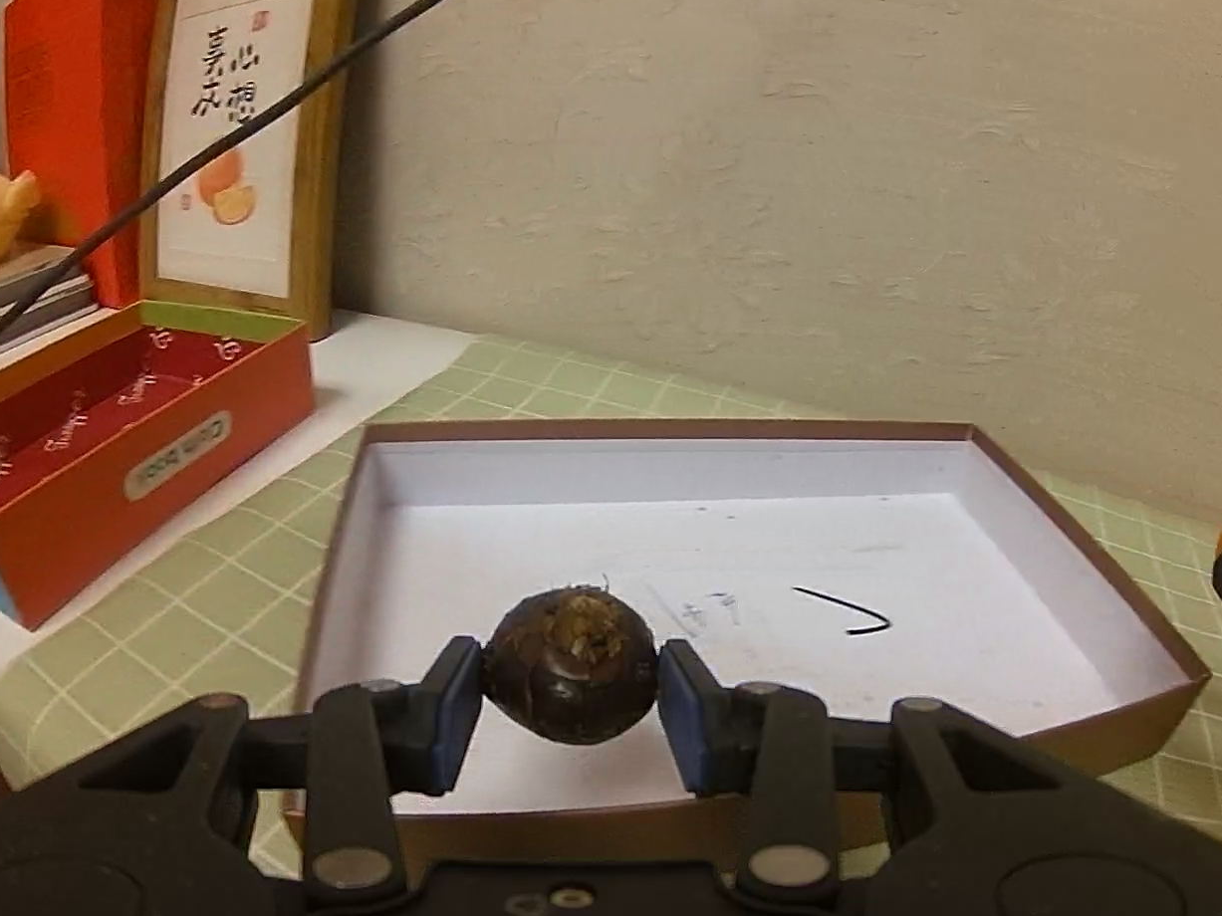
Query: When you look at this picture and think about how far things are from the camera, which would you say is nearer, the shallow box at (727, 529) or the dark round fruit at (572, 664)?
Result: dark round fruit
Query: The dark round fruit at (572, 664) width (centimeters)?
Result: 3.4
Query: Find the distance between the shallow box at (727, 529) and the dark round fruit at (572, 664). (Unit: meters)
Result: 0.233
